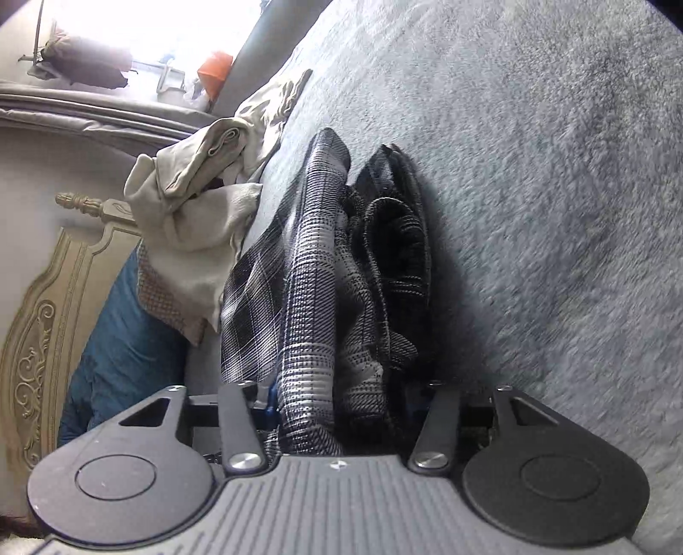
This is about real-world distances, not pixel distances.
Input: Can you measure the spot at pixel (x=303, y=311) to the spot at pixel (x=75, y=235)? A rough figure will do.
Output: about 1.67 meters
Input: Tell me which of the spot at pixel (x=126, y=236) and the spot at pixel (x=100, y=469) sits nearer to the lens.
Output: the spot at pixel (x=100, y=469)
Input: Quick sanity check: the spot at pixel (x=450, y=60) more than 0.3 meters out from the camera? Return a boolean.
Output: false
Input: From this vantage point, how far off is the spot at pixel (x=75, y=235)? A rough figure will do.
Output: about 1.13 meters
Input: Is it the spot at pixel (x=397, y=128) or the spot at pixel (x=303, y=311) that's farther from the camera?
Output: the spot at pixel (x=397, y=128)
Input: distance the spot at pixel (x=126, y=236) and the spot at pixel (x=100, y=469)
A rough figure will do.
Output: about 1.61 meters
